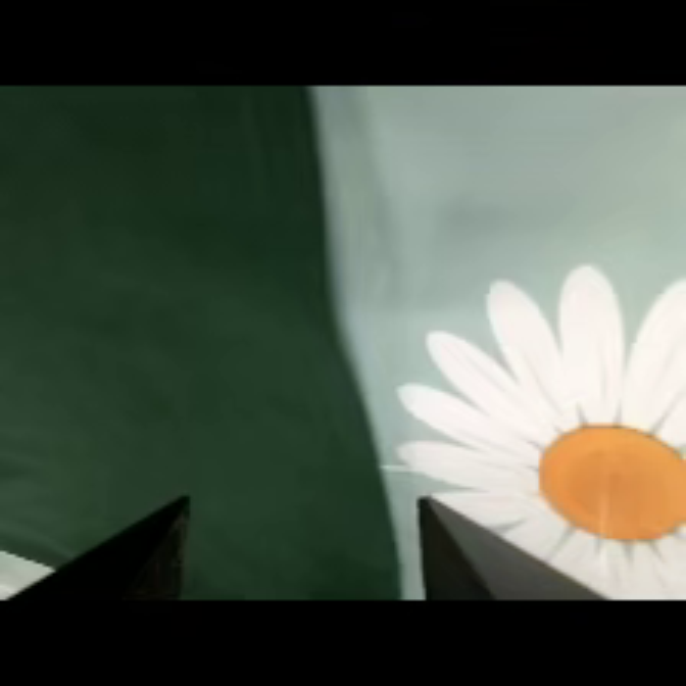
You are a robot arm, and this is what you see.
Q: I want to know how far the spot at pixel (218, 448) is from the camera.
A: It's 24.7 cm away.
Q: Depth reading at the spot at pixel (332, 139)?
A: Somewhere near 16.8 cm.
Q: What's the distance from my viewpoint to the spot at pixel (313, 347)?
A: Depth: 20.5 cm.
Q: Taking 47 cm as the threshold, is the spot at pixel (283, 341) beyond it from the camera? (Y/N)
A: N
